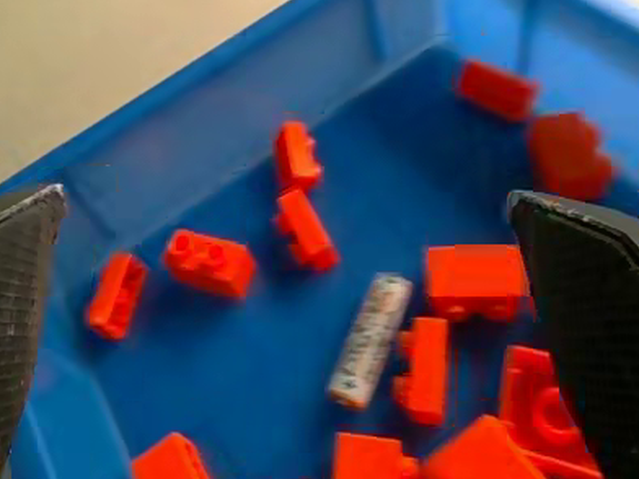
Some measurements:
Side to side, the width of the orange bricks at <209, 261> is about 22mm.
The maximum extent of the orange bricks at <209, 261> is roughly 34mm.
The depth of the orange bricks at <209, 261> is 237mm.
